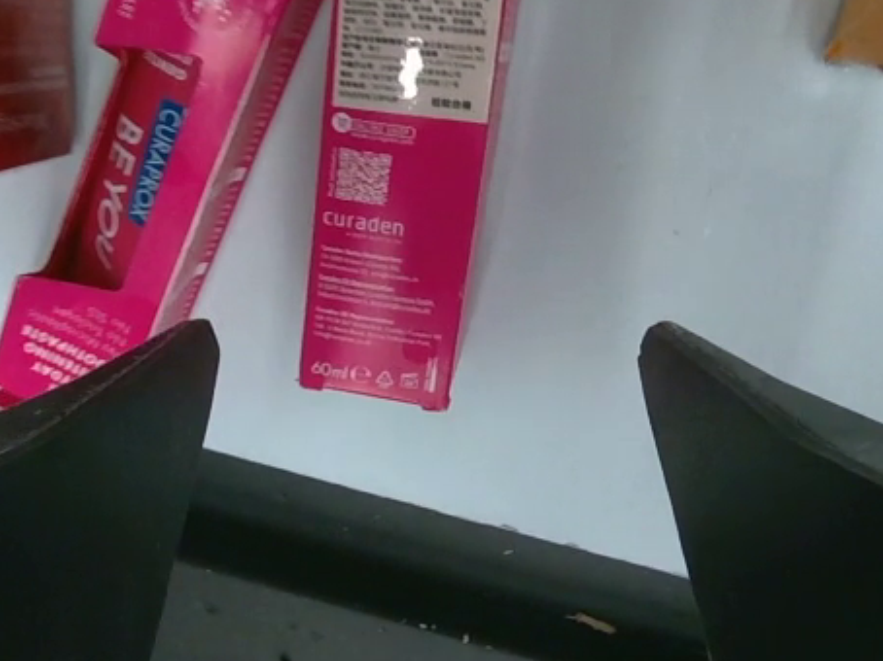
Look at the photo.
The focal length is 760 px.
> How far must the fingertips go to be at the straight pink carton seen at (421, 76), in cm? Digits only.
5.7
> Compute the distance between the fingertips and the slanted pink carton seen at (174, 115). (in cm) Digits only.
8.1
